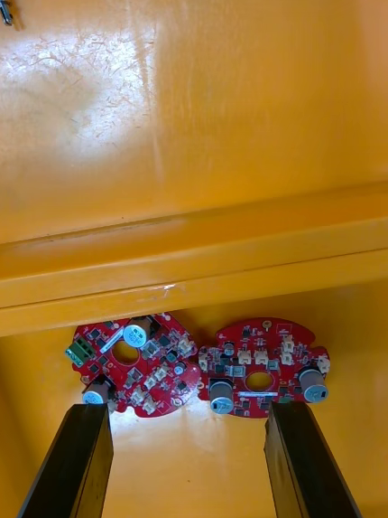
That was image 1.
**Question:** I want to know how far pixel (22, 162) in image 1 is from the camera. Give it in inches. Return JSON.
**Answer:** {"answer_in": 8.5}

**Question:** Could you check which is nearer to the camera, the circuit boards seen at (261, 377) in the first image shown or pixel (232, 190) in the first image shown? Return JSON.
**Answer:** {"answer": "pixel (232, 190) in the first image shown"}

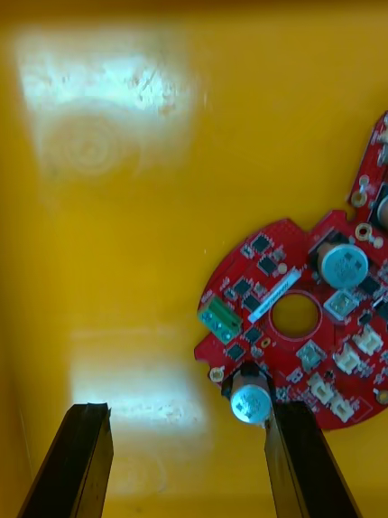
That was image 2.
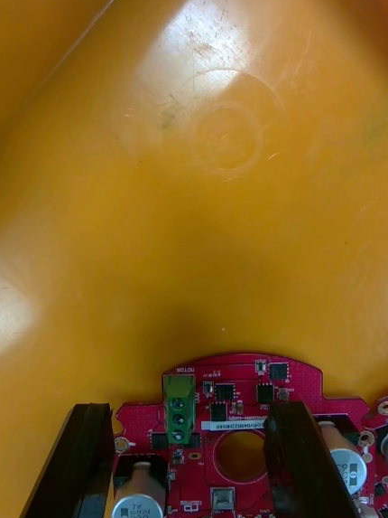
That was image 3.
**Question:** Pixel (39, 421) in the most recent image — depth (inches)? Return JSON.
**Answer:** {"answer_in": 5.0}

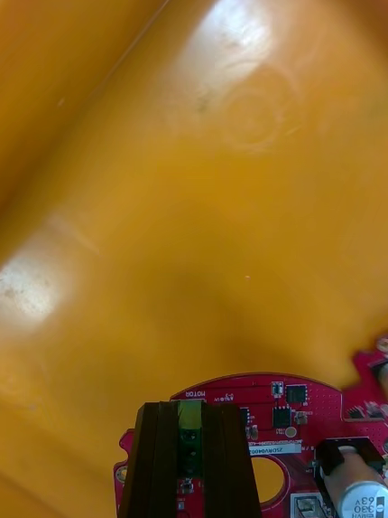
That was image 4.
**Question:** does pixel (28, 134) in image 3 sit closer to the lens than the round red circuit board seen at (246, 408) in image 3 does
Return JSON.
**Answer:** {"answer": true}

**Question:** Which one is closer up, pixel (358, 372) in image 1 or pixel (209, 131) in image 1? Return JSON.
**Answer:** {"answer": "pixel (209, 131) in image 1"}

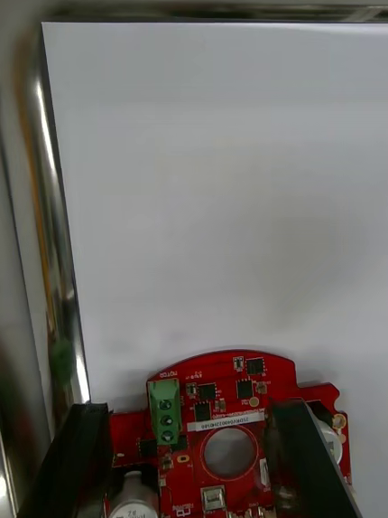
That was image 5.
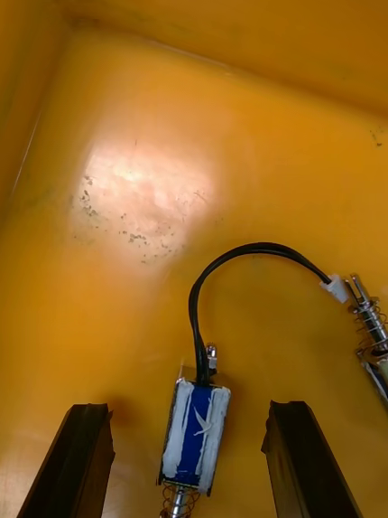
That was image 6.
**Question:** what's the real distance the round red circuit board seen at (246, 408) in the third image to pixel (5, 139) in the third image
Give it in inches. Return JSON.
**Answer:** {"answer_in": 4.5}

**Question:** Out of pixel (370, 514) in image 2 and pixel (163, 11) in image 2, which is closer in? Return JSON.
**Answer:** {"answer": "pixel (163, 11) in image 2"}

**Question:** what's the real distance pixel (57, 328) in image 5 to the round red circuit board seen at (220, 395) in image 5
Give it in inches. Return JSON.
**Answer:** {"answer_in": 2.4}

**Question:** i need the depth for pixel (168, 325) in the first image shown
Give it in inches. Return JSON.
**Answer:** {"answer_in": 9.1}

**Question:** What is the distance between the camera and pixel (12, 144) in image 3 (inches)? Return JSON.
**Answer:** {"answer_in": 4.0}

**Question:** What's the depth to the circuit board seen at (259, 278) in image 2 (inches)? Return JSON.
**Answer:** {"answer_in": 5.7}

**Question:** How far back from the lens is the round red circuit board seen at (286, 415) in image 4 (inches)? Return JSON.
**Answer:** {"answer_in": 5.2}

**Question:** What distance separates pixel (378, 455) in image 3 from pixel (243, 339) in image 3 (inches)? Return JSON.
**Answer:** {"answer_in": 2.5}

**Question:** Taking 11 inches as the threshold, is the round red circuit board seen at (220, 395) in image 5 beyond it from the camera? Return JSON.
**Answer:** {"answer": false}

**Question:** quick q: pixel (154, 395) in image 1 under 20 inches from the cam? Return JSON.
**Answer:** {"answer": true}

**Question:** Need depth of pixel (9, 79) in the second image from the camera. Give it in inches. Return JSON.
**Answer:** {"answer_in": 5.2}

